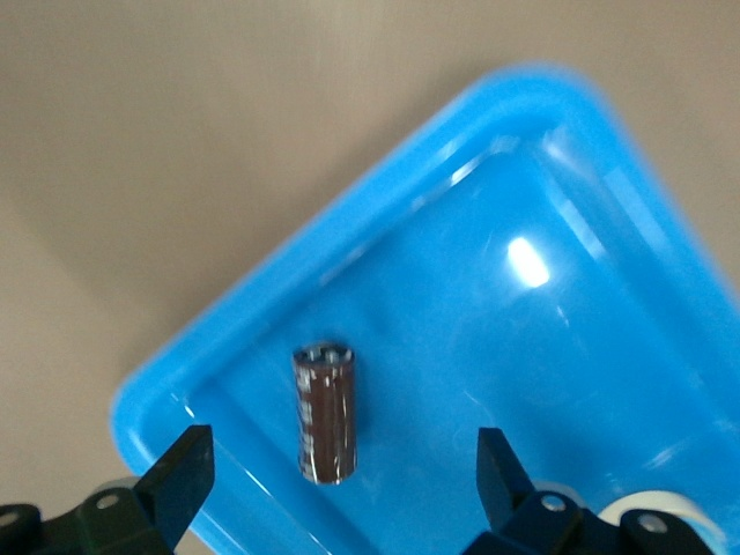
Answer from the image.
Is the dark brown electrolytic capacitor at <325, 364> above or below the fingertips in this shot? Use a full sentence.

The dark brown electrolytic capacitor at <325, 364> appears above the fingertips in the shot.

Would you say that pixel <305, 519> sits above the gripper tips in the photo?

No.

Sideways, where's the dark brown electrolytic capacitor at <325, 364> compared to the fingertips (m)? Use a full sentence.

To be in line with the dark brown electrolytic capacitor at <325, 364>, the fingertips should slide 0.011 m left.

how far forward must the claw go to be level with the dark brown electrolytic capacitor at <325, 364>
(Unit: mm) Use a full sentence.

Along the tool axis, the dark brown electrolytic capacitor at <325, 364> sits beyond the tool tip by 39 mm.

